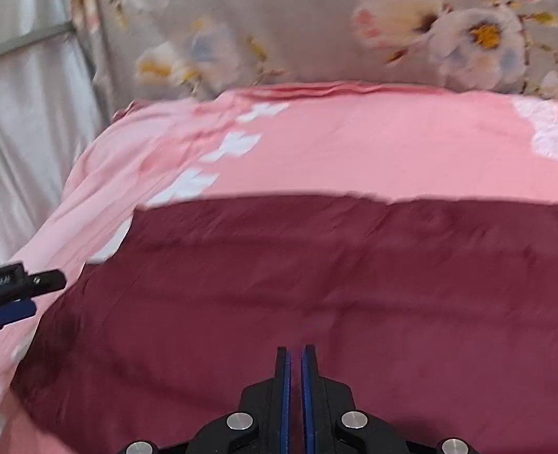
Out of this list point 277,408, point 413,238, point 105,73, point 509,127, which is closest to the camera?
point 277,408

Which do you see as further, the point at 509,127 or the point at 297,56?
the point at 297,56

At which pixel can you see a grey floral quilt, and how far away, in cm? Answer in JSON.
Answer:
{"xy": [295, 6], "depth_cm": 52.8}

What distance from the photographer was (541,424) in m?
0.09

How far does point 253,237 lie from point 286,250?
0.111 feet

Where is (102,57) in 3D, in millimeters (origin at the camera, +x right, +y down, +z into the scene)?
(-447, -450, 654)

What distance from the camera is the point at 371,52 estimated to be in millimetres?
559

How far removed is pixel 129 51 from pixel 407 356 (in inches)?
34.57

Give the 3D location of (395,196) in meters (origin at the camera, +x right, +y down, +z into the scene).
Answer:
(0.126, -0.036, 0.336)

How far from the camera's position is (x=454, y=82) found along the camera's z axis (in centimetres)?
55.2

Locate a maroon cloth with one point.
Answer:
(356,323)

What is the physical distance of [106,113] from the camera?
749mm

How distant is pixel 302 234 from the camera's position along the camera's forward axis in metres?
0.24

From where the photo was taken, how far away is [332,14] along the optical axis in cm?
51.8

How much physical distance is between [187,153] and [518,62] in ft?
2.30

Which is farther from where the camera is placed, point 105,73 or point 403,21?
point 105,73

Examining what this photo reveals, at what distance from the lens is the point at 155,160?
59.7cm

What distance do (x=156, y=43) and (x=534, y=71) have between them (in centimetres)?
84.9

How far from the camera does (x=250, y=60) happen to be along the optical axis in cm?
66.6
